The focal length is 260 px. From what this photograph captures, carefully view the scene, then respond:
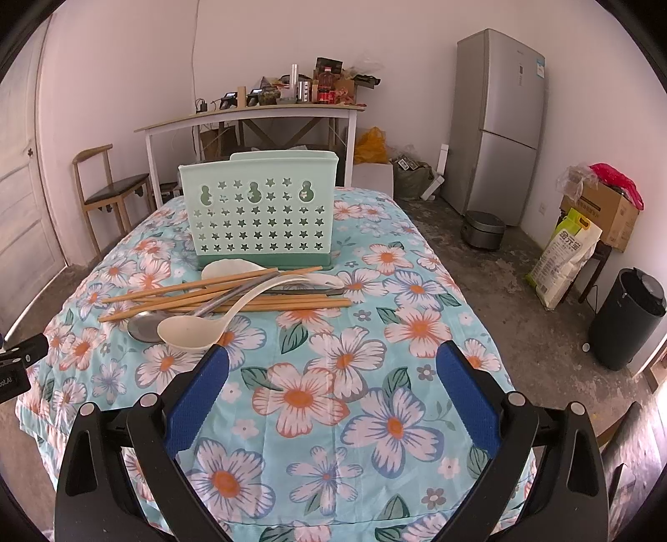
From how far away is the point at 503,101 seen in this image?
1.219 m

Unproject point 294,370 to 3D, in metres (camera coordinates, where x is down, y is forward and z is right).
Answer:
(0.079, 0.203, -0.030)

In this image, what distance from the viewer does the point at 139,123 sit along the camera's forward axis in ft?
4.329

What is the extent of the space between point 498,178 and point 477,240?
2.277 feet

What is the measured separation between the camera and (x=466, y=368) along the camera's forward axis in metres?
0.081

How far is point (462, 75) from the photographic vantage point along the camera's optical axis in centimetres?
146.4

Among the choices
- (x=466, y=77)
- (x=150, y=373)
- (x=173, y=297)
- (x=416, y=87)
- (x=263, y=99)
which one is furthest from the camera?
(x=416, y=87)

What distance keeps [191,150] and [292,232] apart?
2558 millimetres

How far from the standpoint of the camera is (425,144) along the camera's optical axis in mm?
2006

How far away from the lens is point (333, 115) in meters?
0.941

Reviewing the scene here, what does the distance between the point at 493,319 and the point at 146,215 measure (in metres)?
2.468

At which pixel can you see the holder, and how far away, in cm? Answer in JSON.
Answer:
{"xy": [260, 209], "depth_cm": 28.2}

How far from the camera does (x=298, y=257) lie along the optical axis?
32.3cm

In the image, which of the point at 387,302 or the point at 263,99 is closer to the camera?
the point at 387,302

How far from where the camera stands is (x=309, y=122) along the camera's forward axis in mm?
1733

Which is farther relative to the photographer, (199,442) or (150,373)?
(150,373)

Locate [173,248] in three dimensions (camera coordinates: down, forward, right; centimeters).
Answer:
(-4.0, 32.6, -23.0)

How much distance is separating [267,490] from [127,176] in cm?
212.9
